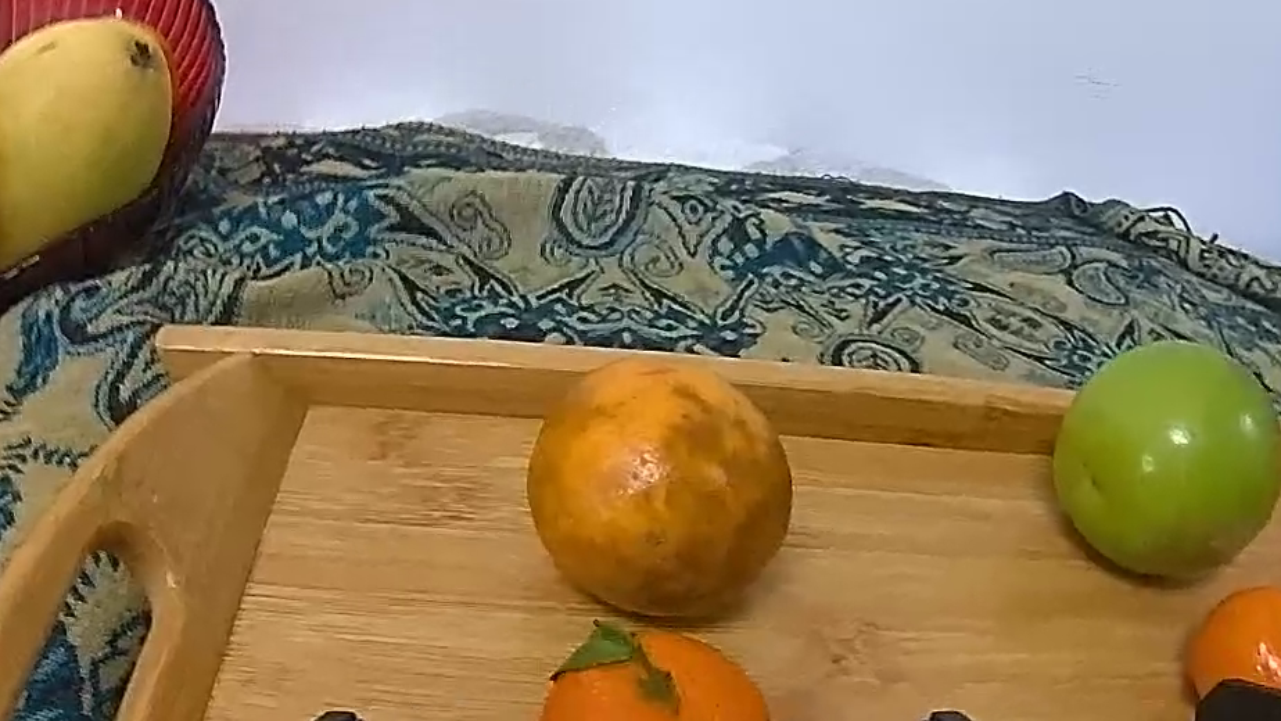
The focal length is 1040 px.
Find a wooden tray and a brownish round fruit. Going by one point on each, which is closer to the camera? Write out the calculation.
Wooden tray: pixel (319, 517), depth ≈ 23.2 cm
Brownish round fruit: pixel (657, 480), depth ≈ 19.1 cm
Depths: 19.1 < 23.2
Closer to the camera: brownish round fruit
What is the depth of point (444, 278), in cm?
34.8
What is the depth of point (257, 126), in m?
0.542
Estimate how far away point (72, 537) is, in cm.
17.6
